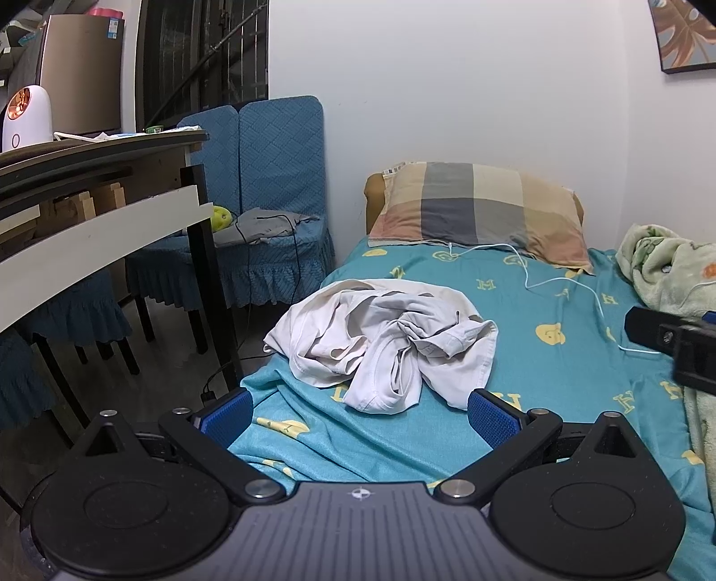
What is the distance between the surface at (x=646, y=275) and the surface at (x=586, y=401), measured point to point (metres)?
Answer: 0.538 metres
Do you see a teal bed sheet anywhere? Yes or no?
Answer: yes
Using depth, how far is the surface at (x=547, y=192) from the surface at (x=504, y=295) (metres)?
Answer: 0.607 metres
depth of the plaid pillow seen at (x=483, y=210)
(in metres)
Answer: 0.972 metres
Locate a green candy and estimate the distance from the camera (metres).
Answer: can't see any green candy
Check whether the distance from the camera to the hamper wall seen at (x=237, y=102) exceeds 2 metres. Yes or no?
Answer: not in view
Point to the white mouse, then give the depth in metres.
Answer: can't see any white mouse
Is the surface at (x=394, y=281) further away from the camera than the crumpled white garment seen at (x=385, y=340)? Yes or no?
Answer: yes
